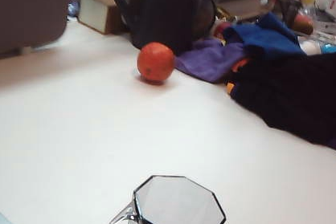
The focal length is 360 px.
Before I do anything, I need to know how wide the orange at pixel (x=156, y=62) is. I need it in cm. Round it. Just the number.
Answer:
8
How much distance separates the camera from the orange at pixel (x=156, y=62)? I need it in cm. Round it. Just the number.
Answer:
71
